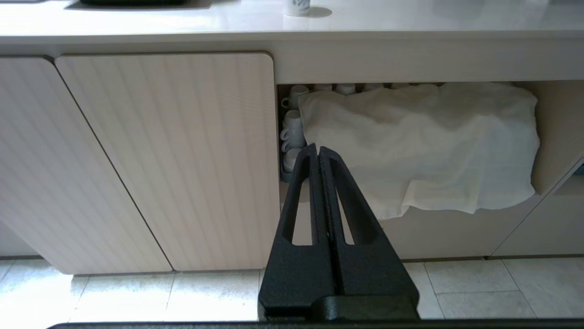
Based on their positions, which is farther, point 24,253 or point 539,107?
point 24,253

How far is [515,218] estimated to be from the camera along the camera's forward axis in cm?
97.2

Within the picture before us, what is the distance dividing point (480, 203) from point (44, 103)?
113.2 centimetres

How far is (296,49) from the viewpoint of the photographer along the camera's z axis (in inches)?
21.92

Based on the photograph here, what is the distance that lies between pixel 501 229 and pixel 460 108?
0.487 m

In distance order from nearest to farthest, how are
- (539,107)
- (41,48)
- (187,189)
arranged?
(41,48) → (187,189) → (539,107)

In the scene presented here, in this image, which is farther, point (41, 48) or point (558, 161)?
point (558, 161)

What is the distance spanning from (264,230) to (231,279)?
1.032 ft

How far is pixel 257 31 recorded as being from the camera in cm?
53.0

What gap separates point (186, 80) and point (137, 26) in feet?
0.410

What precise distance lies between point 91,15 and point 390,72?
24.13 inches

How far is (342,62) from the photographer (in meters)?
0.578

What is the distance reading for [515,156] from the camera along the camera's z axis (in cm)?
88.2

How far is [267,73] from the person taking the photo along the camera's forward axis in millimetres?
576

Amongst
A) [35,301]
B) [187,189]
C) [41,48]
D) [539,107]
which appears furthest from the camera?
[35,301]

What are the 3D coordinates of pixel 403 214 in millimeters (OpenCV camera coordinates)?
(326, 140, 878)

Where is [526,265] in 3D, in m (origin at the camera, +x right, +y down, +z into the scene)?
(0.906, 0.382, 1.144)

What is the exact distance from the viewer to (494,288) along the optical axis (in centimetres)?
109.0

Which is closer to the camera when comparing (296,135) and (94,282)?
(296,135)

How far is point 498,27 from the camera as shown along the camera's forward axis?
0.557 metres

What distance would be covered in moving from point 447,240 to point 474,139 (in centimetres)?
40.3

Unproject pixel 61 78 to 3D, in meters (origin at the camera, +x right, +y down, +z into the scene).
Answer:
(-0.442, -0.168, 0.568)

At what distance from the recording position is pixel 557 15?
2.012 ft
